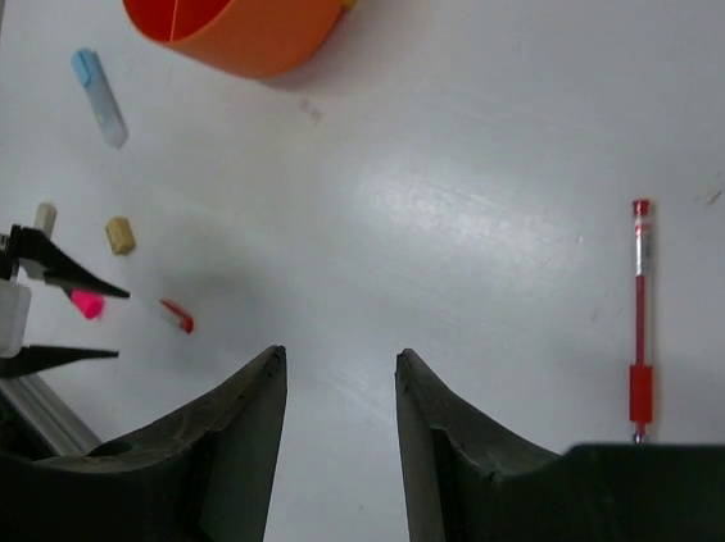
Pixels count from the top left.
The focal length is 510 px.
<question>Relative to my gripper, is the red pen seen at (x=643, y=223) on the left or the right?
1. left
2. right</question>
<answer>2</answer>
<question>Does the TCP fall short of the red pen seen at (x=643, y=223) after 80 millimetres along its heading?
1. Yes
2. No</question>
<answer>1</answer>
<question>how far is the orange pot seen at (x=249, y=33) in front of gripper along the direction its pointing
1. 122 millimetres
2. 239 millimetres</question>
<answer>2</answer>
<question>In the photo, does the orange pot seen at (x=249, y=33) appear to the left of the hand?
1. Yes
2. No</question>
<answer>1</answer>
